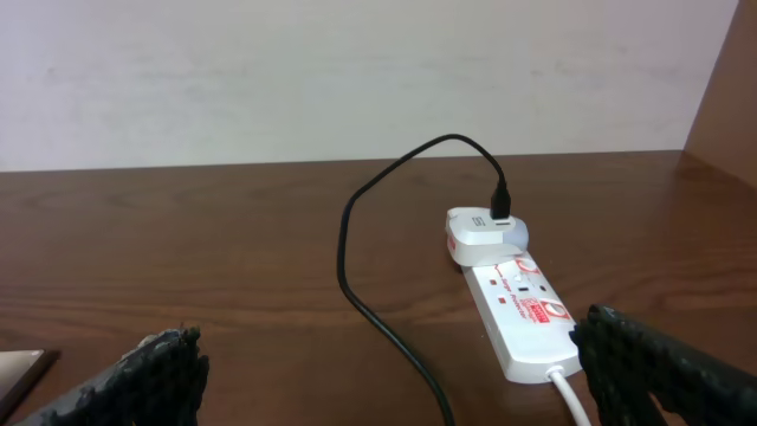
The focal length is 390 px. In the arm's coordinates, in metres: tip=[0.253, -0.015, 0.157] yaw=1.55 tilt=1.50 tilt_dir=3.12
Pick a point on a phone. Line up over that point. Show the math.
Phone: pixel (25, 365)
Spot straight below the gripper: below the picture
Error right in the picture: about -0.254 m
Error up in the picture: about 0.121 m
Picture right, in the arm's axes = (cos(yaw), sin(yaw)) = (cos(1.55), sin(1.55)) = (0.021, 1.000)
Picture up, in the arm's axes = (-sin(yaw), cos(yaw)) = (-1.000, 0.021)
Move = error right * picture right + error up * picture up = -0.254 * (0.021, 1.000) + 0.121 * (-1.000, 0.021) = (-0.126, -0.251) m
Goal = tip + move = (0.253, -0.015) + (-0.126, -0.251) = (0.127, -0.266) m
Distance to move = sqrt((-0.126)^2 + (-0.251)^2) = 0.281 m
Lined up before moving (within 0.02 m)? 0.281 >= 0.02, so no
